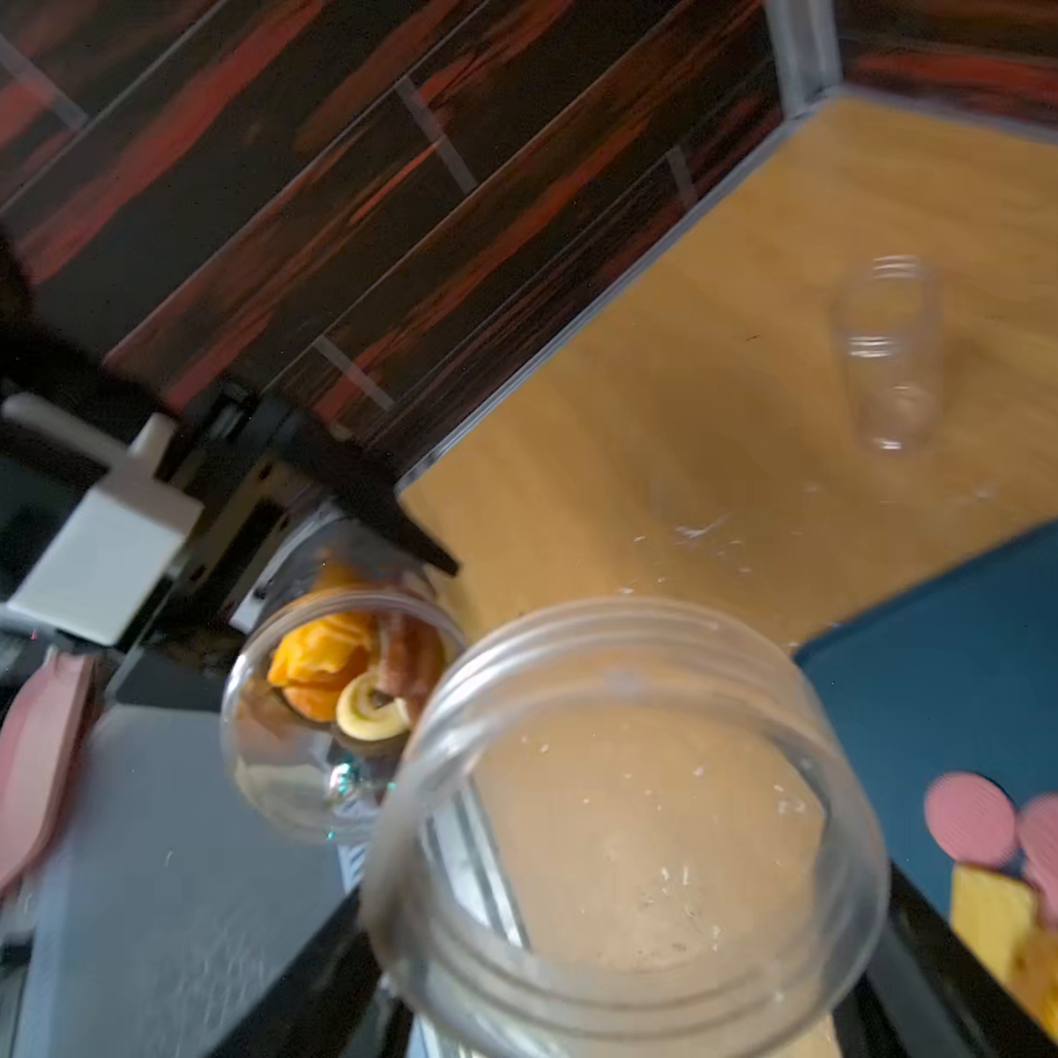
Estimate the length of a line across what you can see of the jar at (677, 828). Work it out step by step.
True span ~ 6.0 cm
Opposite edges: (377, 824), (879, 832)
Span in the image = sqrt((879 - 377)**2 + (832 - 824)**2) = 502 px
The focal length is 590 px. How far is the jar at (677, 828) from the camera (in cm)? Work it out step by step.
Distance = focal length * true span / span in the image = 590 * 6.0 / 502 = 7.1 cm
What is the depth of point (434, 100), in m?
0.579
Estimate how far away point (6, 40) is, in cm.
43.6
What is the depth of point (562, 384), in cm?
66.1
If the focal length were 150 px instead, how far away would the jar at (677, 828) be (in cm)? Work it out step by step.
Distance = focal length * true span / span in the image = 150 * 6.0 / 502 = 1.8 cm
